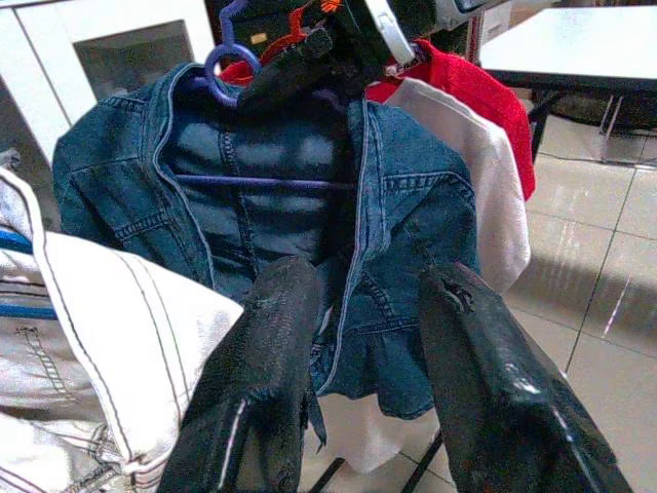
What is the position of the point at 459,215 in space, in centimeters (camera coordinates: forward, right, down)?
(35.7, 11.0, -2.7)

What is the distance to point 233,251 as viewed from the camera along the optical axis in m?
0.366

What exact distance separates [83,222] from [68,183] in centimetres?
3.0

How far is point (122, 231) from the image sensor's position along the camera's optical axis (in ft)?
1.019

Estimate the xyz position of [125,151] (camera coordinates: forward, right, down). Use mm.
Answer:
(291, -143, -67)

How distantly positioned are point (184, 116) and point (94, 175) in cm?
7.7

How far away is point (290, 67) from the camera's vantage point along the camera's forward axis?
25.4cm

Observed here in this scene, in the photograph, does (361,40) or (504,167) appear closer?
(361,40)

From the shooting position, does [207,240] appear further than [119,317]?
Yes

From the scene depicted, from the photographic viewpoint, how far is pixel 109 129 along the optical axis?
0.297 metres

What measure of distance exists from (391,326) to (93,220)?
0.284 meters

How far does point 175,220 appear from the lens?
0.974 feet

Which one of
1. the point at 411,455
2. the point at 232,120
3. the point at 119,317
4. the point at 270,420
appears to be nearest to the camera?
the point at 270,420

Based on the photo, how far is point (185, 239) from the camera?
300mm

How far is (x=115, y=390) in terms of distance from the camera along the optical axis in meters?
0.121

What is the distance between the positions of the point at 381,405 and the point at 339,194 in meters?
0.285

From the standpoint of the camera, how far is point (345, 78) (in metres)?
0.254

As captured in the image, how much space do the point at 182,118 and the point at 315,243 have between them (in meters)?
0.145

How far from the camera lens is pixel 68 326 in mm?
124

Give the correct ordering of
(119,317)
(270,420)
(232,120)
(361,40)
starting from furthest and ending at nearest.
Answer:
(232,120) > (361,40) > (119,317) > (270,420)

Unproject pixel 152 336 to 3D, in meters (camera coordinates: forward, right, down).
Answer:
(0.139, -0.059, 0.030)

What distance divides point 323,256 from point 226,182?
10.4cm
